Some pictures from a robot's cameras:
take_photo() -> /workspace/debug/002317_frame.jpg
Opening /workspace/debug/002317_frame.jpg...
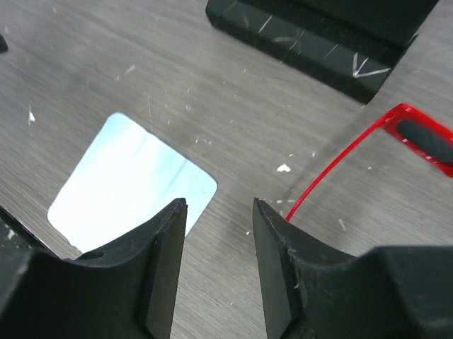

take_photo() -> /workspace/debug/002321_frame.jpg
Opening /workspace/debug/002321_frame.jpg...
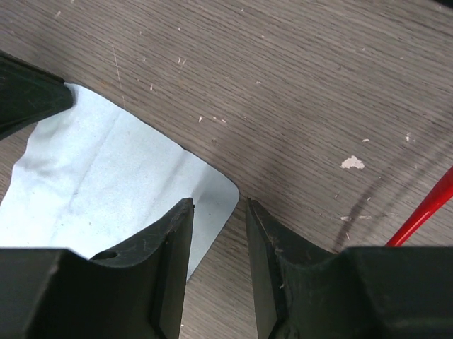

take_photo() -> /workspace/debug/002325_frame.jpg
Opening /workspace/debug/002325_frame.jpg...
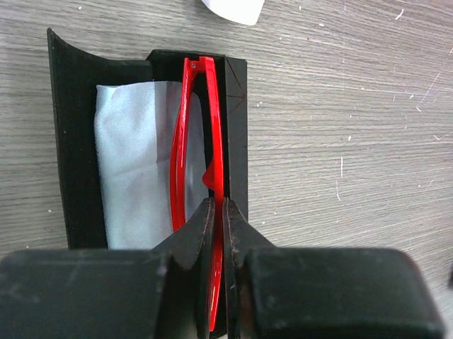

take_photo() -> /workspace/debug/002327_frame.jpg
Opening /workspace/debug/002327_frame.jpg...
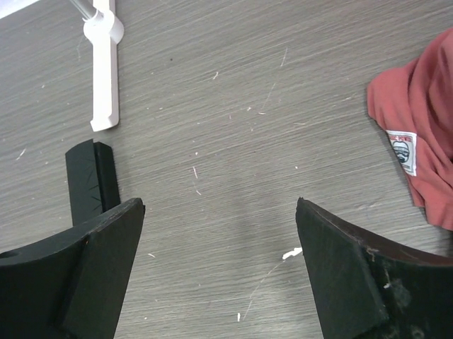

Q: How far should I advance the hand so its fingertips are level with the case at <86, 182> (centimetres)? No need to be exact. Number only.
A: 13
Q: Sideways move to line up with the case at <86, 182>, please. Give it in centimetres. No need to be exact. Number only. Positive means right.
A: -17
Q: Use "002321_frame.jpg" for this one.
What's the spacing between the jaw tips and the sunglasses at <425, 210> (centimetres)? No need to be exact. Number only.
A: 9
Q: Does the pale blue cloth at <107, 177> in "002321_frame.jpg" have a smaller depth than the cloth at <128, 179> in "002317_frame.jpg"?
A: yes
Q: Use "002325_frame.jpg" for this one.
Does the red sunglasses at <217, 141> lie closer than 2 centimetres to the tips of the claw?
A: no
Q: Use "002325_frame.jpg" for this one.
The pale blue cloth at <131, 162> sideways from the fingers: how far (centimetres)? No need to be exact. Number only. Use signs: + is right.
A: -4
